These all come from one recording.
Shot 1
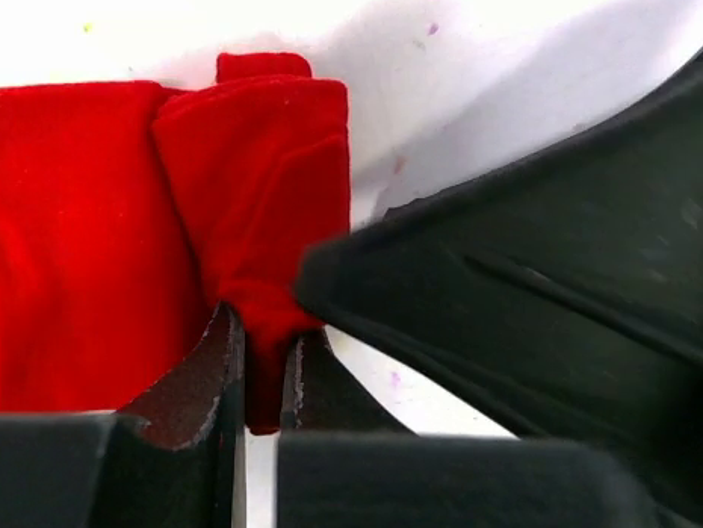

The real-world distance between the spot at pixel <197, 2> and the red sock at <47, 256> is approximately 3 inches.
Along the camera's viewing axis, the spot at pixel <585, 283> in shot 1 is 4 inches out.
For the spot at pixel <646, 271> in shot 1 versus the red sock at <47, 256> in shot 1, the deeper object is the red sock at <47, 256> in shot 1.
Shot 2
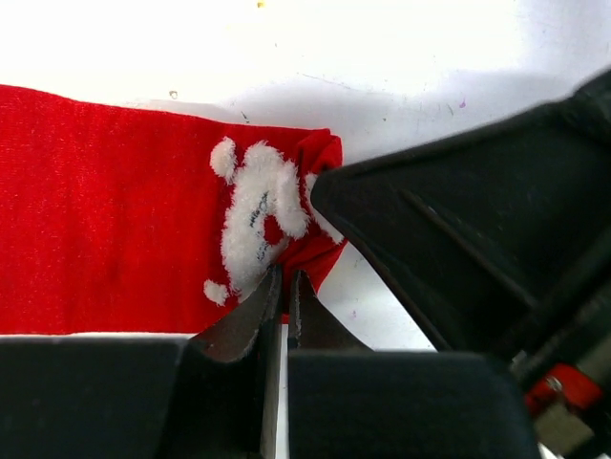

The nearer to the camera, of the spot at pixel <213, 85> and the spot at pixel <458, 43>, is the spot at pixel <213, 85>.
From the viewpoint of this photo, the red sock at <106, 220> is 5 inches away.
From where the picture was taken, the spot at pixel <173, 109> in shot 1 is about 5 inches away.
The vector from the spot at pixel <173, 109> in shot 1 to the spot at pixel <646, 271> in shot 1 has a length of 4 inches.
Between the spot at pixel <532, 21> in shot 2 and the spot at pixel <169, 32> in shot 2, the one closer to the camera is the spot at pixel <169, 32> in shot 2.
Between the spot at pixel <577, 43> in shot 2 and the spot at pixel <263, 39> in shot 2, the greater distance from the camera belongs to the spot at pixel <577, 43> in shot 2.
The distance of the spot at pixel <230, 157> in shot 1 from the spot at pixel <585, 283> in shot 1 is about 3 inches.
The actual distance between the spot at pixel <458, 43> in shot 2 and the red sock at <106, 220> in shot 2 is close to 6 inches.
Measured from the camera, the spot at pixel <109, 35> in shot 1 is 5 inches away.
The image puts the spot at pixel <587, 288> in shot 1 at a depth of 4 inches.
